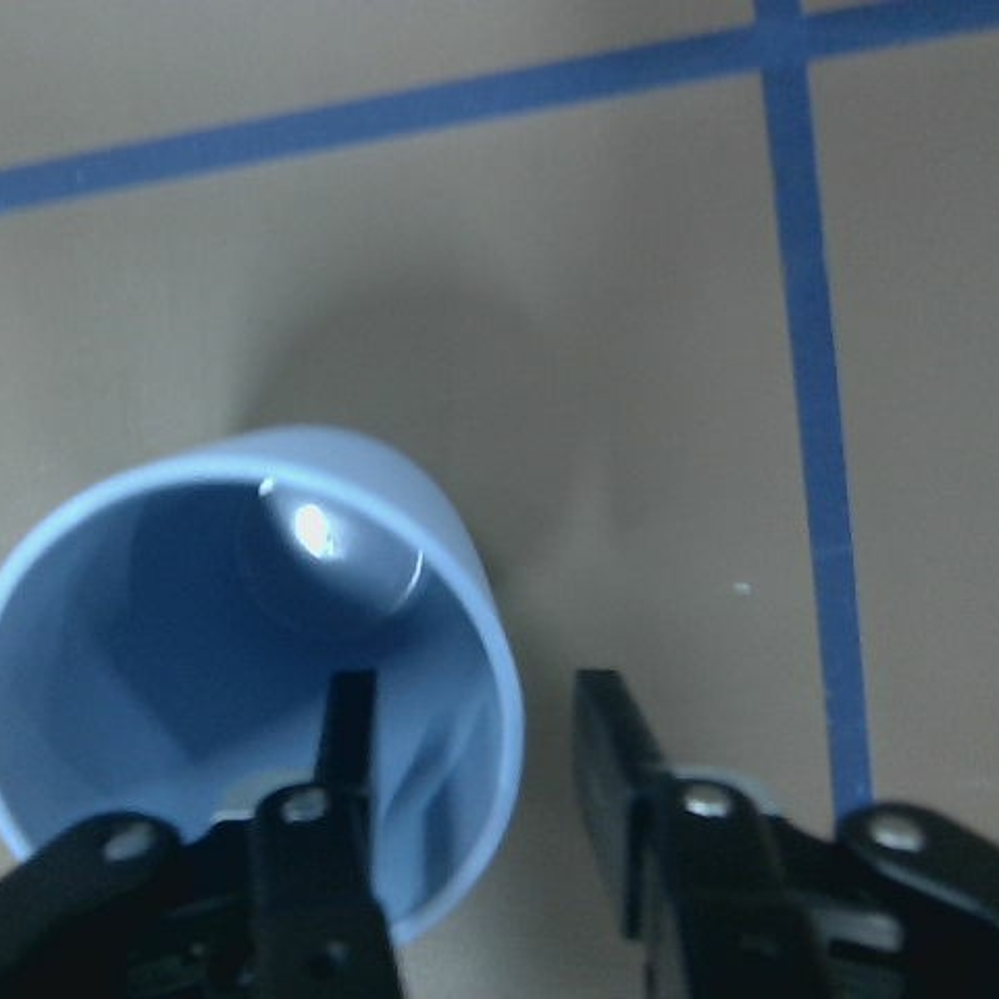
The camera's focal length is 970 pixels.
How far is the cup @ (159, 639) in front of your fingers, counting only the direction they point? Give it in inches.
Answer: Around 1.5 inches forward.
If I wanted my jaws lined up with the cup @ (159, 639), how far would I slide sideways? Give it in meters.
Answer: About 0.063 meters left, I think.
